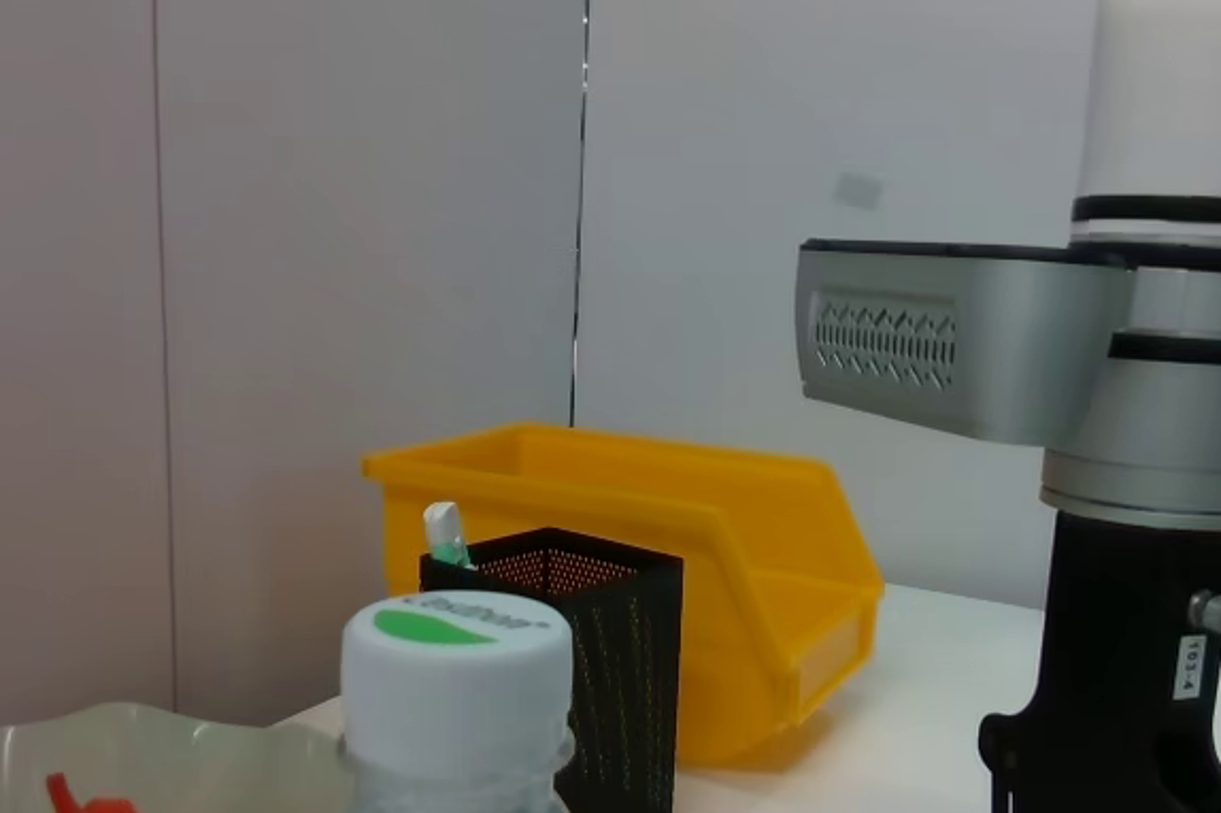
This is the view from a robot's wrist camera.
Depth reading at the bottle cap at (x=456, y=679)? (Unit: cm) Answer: 16.7 cm
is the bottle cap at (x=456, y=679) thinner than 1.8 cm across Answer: no
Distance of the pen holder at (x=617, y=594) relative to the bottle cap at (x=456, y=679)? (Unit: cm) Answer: 28.8 cm
